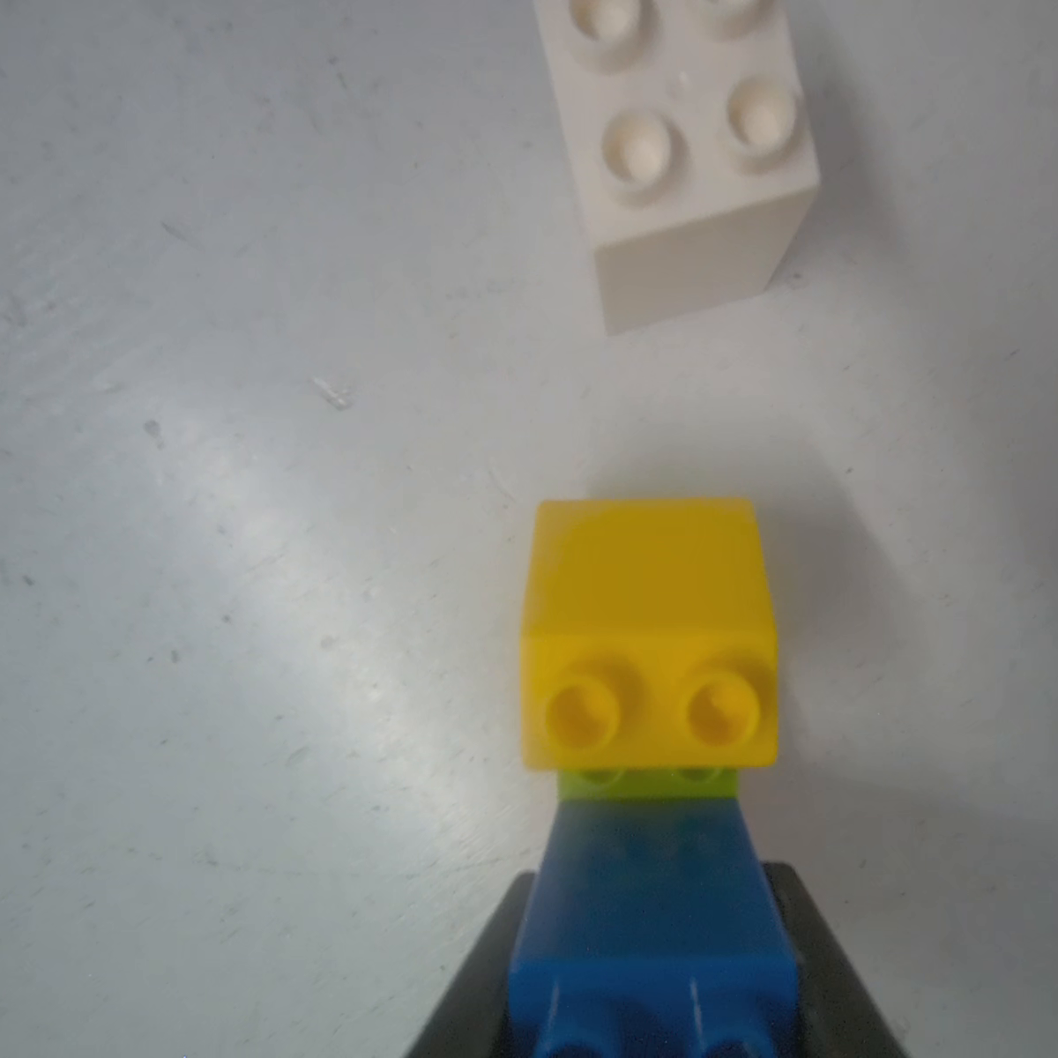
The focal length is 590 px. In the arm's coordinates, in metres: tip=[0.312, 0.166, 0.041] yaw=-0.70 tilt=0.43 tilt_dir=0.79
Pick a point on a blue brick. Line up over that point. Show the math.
Blue brick: pixel (651, 925)
Spot straight below the gripper: (618, 883)
Gap right in the picture ≈ 0.002 m
Gap up in the picture ≈ 0.011 m (measured parallel to the ground, though from here the point appears below the landing spot)
Picture right, in the arm's axes = (cos(yaw), sin(yaw)) = (cos(-0.70), sin(-0.70)) = (0.765, -0.644)
Picture up, in the arm's axes = (-sin(yaw), cos(yaw)) = (0.644, 0.765)
Move = gap right × picture right + gap up × picture up = 0.002 × (0.765, -0.644) + 0.011 × (0.644, 0.765) = (0.009, 0.007) m
Target = tip + move = (0.312, 0.166) + (0.009, 0.007) = (0.321, 0.173) m
Distance to move = √(0.009² + 0.007²) = 0.011 m
Lined up before the move (within 0.02 m)? 0.011 < 0.02, so yes
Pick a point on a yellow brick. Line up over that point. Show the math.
Yellow brick: pixel (646, 633)
Spot straight below the gripper: (618, 883)
Gap right in the picture ≈ 0.003 m
Gap up in the picture ≈ 0.040 m
Picture right, in the arm's axes = (cos(yaw), sin(yaw)) = (cos(-0.70), sin(-0.70)) = (0.765, -0.644)
Picture up, in the arm's axes = (-sin(yaw), cos(yaw)) = (0.644, 0.765)
Move = gap right × picture right + gap up × picture up = 0.003 × (0.765, -0.644) + 0.040 × (0.644, 0.765) = (0.028, 0.029) m
Target = tip + move = (0.312, 0.166) + (0.028, 0.029) = (0.340, 0.195) m
Distance to move = √(0.028² + 0.029²) = 0.040 m
Lined up before the move (within 0.02 m)? 0.040 ≥ 0.02, so no
